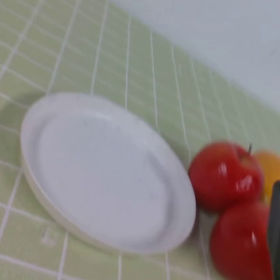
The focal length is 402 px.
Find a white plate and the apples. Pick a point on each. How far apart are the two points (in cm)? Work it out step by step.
White plate: at (107, 172), depth: about 38.2 cm
Apples: at (225, 176), depth: about 40.0 cm
Offset in the image plane: about 11.5 cm
Depth offset = 40.0 - 38.2 = 1.8 cm
Total distance = sqrt(offset in the image plane^2 + depth offset^2) = sqrt(11.5^2 + 1.8^2) = 11.6 cm
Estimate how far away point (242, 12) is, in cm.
74.9
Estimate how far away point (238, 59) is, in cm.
79.2
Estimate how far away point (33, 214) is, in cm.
30.2
